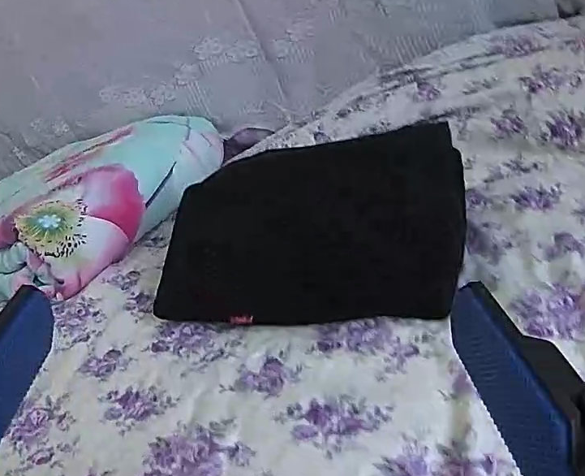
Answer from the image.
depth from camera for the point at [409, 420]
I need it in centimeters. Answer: 28.8
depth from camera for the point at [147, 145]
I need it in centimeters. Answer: 73.2
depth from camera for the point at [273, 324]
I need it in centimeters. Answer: 42.7
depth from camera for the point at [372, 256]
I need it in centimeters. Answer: 38.9
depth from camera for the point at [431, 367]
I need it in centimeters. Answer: 32.7
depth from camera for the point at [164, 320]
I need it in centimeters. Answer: 48.1
